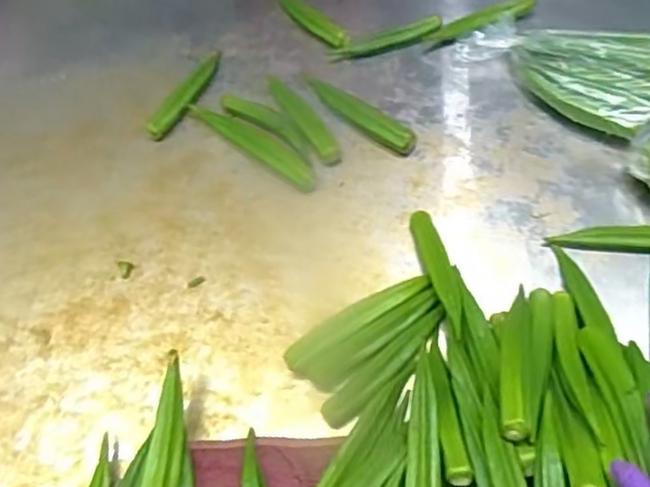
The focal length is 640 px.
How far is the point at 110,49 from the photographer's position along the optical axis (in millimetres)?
759

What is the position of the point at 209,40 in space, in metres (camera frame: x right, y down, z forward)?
(-0.130, -0.231, 0.752)

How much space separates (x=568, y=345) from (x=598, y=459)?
0.095m

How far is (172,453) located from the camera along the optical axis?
1.557 ft

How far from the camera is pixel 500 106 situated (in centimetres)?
64.6

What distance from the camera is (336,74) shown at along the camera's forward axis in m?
0.692

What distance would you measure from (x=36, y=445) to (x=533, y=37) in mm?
584

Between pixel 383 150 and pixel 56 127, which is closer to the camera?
pixel 383 150

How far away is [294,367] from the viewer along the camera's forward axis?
0.515 m

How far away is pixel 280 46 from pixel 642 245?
439 mm

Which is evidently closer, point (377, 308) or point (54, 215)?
point (377, 308)

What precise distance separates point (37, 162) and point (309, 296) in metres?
0.327

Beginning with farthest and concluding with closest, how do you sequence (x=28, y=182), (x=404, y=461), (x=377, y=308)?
(x=28, y=182)
(x=377, y=308)
(x=404, y=461)

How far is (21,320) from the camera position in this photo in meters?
0.579

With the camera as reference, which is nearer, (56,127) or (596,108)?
(596,108)

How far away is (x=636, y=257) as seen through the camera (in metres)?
0.538

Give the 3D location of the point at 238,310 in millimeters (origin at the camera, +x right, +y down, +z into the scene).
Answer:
(-74, 59, 566)

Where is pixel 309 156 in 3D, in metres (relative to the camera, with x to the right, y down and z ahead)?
(-0.015, -0.086, 0.638)

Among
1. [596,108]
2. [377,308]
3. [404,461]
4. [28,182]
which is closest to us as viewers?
[404,461]

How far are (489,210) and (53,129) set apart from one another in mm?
461

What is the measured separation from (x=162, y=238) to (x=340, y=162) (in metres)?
0.183

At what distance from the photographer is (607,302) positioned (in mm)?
529

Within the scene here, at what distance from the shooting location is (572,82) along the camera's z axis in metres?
0.607
